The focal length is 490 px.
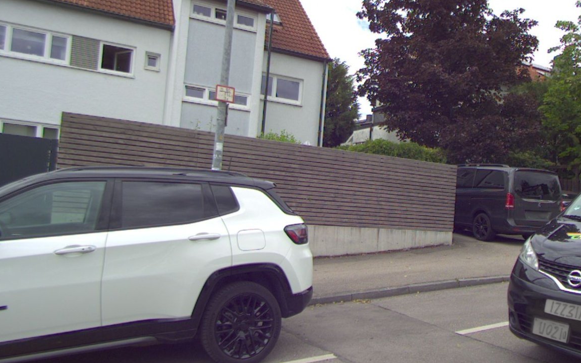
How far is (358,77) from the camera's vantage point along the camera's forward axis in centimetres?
1962

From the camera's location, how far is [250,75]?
657 inches

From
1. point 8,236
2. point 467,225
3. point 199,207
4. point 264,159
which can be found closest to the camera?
point 8,236

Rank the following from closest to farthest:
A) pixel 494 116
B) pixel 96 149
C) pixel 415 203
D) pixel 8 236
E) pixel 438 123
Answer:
pixel 8 236 → pixel 96 149 → pixel 415 203 → pixel 494 116 → pixel 438 123

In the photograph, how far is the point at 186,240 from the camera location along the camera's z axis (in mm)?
4068

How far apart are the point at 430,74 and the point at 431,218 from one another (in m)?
7.54

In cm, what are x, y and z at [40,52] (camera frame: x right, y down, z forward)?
(-888, -445, 1865)

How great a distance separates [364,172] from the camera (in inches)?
412

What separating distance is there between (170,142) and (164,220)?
4918mm

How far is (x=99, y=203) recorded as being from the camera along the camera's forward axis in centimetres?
399

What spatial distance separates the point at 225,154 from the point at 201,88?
7551mm

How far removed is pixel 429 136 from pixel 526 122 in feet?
13.5

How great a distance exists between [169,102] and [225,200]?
1194cm

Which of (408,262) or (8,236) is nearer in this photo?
(8,236)

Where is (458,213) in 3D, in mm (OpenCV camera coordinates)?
(4563, 839, 13092)

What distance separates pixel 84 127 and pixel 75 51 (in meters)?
9.09

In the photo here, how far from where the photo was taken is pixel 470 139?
1612 centimetres

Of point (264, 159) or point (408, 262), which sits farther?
point (264, 159)

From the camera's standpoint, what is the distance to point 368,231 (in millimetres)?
10523

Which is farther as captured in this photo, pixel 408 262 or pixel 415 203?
pixel 415 203

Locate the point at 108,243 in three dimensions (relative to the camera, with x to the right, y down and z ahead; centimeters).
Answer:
(-135, 44, 384)

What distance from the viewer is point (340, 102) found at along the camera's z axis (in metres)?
32.2

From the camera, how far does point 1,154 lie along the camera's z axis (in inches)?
307
